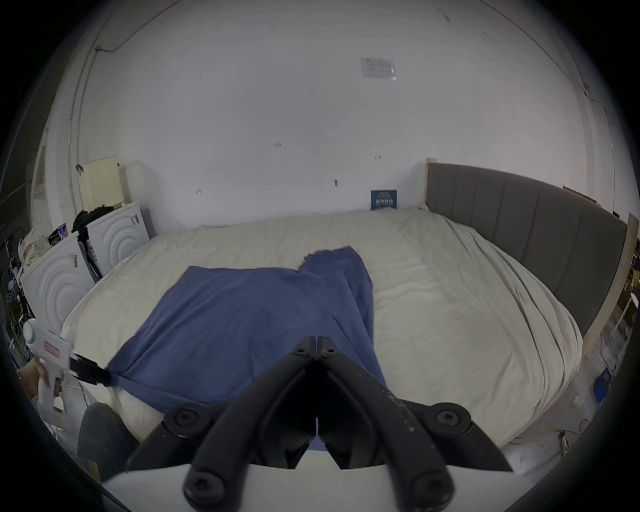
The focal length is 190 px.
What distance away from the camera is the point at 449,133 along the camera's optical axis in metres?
0.914

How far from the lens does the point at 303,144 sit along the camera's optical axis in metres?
1.020

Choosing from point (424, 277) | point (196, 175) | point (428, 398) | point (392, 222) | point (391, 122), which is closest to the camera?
point (428, 398)

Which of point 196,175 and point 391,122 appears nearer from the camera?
point 391,122

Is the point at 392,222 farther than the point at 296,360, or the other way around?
the point at 392,222

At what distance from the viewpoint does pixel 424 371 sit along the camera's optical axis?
0.247m

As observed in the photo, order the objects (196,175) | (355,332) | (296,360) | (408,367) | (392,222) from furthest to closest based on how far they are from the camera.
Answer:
(196,175), (392,222), (355,332), (408,367), (296,360)

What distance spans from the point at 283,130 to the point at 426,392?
1302 millimetres

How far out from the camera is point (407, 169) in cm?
106.3

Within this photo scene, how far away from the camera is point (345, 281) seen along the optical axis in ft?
1.464

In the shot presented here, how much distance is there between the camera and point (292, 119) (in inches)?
37.24

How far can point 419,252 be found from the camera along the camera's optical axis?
570mm

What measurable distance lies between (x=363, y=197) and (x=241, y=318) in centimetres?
103.7

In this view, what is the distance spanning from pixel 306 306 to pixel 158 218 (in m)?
1.642

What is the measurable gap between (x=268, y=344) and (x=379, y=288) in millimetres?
285

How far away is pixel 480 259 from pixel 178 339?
863 mm

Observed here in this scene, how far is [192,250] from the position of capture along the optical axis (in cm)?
77.3

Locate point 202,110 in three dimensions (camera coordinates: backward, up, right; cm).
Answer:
(-86.6, 99.8, -80.5)

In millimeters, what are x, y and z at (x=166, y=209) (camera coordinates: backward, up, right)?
(-1192, 384, -1259)

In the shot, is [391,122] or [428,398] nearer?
[428,398]

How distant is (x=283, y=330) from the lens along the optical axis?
14.13 inches

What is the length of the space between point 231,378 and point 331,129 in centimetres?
122.9

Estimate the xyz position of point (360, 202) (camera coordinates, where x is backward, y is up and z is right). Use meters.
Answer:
(-1.177, 0.351, 0.259)
